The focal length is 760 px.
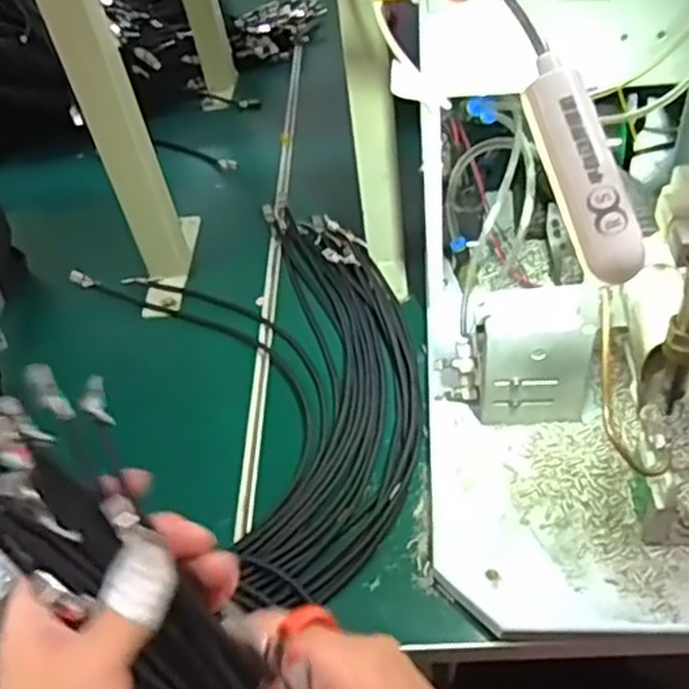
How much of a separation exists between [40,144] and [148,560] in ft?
2.076

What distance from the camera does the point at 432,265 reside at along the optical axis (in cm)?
53.5

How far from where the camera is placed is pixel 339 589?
431 mm

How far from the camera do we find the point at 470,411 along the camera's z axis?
493 mm

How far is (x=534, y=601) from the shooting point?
1.318 ft

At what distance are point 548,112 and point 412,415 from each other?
0.868ft

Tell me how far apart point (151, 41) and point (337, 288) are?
1.378 ft

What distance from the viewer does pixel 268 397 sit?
540 mm

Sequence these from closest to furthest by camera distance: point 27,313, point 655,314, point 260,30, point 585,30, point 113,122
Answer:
1. point 655,314
2. point 585,30
3. point 113,122
4. point 27,313
5. point 260,30

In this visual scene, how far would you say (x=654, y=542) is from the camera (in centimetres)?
41.3

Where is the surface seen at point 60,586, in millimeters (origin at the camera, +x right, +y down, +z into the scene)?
(-103, 88, 279)

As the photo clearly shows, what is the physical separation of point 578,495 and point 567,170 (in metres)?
0.226

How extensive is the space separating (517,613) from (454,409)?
0.458 feet

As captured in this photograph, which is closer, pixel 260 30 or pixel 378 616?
pixel 378 616

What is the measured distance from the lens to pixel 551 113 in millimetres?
284

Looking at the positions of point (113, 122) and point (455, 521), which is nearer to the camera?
point (455, 521)

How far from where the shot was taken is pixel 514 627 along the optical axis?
0.395 meters

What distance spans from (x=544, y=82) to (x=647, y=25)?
6.51 inches

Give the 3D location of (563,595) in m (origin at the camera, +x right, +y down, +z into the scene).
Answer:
(0.116, 0.134, 0.402)

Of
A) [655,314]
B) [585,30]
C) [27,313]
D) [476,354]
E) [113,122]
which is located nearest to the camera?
[655,314]

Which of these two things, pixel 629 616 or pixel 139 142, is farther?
pixel 139 142

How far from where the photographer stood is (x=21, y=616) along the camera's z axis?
0.903ft

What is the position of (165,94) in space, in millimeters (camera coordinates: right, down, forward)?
(-198, -277, 846)
